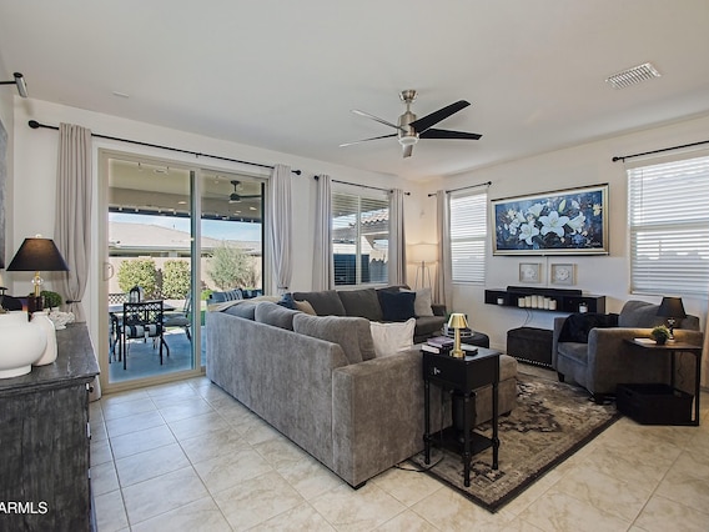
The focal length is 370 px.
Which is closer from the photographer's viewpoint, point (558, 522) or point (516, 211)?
point (558, 522)

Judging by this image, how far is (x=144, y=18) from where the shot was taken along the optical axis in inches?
90.5

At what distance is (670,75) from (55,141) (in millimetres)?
5424

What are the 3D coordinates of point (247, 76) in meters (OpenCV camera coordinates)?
(-0.87, -1.54, 3.01)

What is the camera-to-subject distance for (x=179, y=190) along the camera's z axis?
4413 mm

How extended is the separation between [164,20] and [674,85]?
399 centimetres

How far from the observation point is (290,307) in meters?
3.90

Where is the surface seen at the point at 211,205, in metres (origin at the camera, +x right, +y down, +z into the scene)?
(-1.77, -0.75, 4.59)

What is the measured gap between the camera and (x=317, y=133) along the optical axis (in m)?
4.25

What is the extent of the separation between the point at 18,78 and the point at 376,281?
489 cm

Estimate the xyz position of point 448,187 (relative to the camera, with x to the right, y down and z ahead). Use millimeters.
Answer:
(1643, -1360, 6401)

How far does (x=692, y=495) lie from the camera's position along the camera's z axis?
208 centimetres

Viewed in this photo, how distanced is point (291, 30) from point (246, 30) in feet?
0.96

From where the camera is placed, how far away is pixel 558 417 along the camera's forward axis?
309 cm

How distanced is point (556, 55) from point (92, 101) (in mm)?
3976

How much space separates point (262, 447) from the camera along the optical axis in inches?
106

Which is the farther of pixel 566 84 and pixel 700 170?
pixel 700 170

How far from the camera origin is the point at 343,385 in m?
2.16

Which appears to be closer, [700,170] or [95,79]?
[95,79]

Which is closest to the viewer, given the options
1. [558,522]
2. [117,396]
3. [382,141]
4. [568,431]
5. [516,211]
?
[558,522]

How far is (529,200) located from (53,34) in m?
5.31

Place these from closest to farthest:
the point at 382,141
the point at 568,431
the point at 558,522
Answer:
the point at 558,522 → the point at 568,431 → the point at 382,141

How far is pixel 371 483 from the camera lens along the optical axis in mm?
2220
